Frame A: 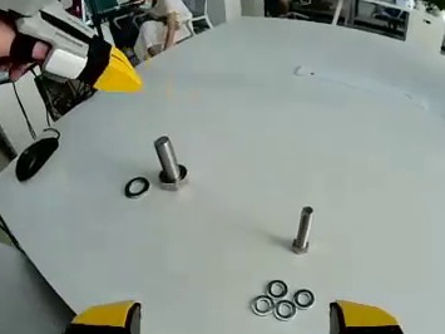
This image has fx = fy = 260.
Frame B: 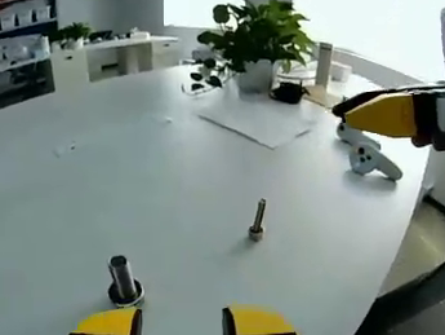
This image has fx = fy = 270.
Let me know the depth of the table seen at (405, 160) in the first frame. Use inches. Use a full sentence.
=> The estimated depth of the table seen at (405, 160) in the first frame from the camera is 12.4 inches.
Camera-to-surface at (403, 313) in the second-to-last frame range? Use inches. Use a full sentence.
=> The distance between the camera and the surface at (403, 313) in the second-to-last frame comes out to 6.8 inches.
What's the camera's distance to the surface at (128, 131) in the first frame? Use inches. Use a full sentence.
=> The scene depth at the surface at (128, 131) in the first frame is 17.6 inches.
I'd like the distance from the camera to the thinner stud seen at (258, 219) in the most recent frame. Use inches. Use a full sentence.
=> The camera sees the thinner stud seen at (258, 219) in the most recent frame at a depth of 12.9 inches.
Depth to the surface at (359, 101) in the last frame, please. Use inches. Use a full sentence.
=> From the lens, the surface at (359, 101) in the last frame is about 7.5 inches away.
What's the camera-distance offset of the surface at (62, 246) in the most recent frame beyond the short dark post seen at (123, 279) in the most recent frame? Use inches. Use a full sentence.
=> Measured from the camera, the surface at (62, 246) in the most recent frame sits behind the short dark post seen at (123, 279) in the most recent frame by 3.1 inches.
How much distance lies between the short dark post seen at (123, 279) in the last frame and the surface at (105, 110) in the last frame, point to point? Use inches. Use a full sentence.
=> The distance separating the short dark post seen at (123, 279) in the last frame and the surface at (105, 110) in the last frame is roughly 25.0 inches.
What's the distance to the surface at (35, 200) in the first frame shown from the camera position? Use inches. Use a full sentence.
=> The distance between the camera and the surface at (35, 200) in the first frame shown comes out to 13.7 inches.
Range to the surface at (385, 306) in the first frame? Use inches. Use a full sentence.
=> The surface at (385, 306) in the first frame sits 7.2 inches from the camera.
